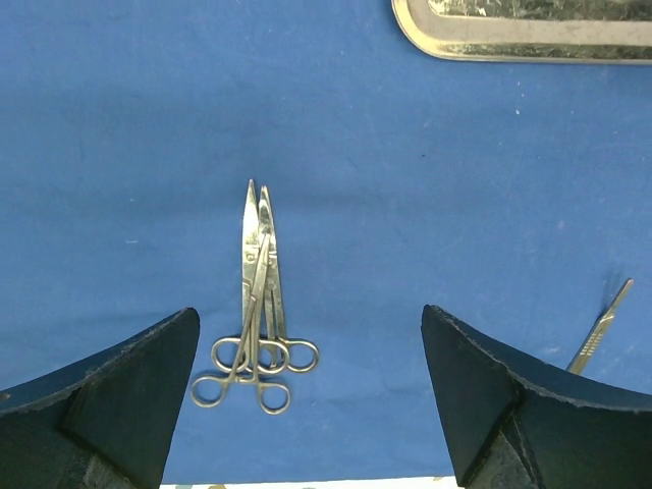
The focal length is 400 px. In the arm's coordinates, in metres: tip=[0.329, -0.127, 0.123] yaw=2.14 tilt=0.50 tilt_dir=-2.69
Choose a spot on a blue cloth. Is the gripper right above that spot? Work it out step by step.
Blue cloth: pixel (481, 191)
Spot straight below the gripper: (306, 230)
Error right in the image ≈ 0.109 m
Error up in the image ≈ 0.024 m
Image right, in the arm's axes = (cos(yaw), sin(yaw)) = (cos(2.14), sin(2.14)) = (-0.539, 0.842)
Image up, in the arm's axes = (-sin(yaw), cos(yaw)) = (-0.842, -0.539)
Move = error right × image right + error up × image up = 0.109 × (-0.539, 0.842) + 0.024 × (-0.842, -0.539) = (-0.079, 0.079) m
New position = tip + move = (0.329, -0.127) + (-0.079, 0.079) = (0.250, -0.048) m
Length of the move = √((-0.079)² + 0.079²) = 0.112 m
Lined up (within 0.02 m)? 0.112 ≥ 0.02, so no
